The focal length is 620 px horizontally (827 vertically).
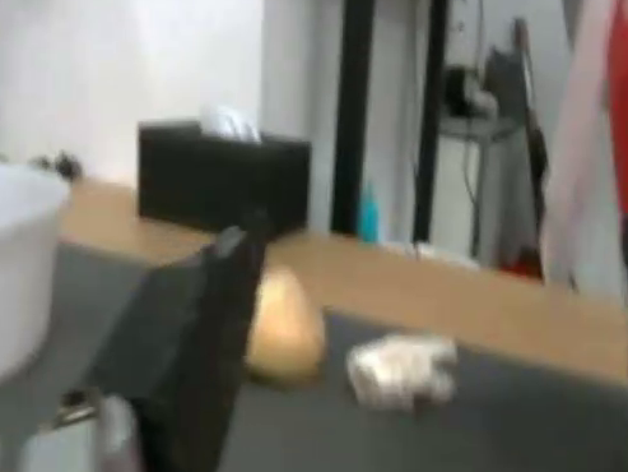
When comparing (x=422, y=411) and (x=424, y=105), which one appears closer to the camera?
(x=422, y=411)

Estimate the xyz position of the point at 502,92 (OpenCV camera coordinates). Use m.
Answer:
(0.748, -0.430, 2.389)

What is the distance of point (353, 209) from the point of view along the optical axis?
106.5 cm

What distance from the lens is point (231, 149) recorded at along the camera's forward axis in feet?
2.678

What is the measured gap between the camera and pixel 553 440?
427 mm

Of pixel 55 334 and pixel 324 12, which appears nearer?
pixel 55 334

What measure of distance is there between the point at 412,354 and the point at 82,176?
76.6 centimetres

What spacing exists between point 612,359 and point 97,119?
0.839 m

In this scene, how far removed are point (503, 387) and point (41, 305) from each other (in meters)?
0.361

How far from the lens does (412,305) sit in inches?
26.54

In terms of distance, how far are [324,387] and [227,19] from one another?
570 millimetres

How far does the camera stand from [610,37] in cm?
23.1

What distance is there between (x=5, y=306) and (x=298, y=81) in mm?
645

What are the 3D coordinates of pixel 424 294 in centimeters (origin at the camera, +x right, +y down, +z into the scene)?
(12.9, 4.9, 70.8)

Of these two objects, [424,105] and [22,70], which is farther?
[424,105]

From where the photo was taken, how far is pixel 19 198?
571mm

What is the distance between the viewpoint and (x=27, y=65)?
1114 mm

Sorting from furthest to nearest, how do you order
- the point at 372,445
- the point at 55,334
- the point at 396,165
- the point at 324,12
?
the point at 396,165, the point at 324,12, the point at 55,334, the point at 372,445

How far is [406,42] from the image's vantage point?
4.611 feet

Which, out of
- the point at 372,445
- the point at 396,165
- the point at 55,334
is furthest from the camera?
the point at 396,165

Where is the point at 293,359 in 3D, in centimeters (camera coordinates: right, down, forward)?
(-1.4, 6.9, 47.6)

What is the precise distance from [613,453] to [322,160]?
0.780 meters

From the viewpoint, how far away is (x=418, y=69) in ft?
4.943
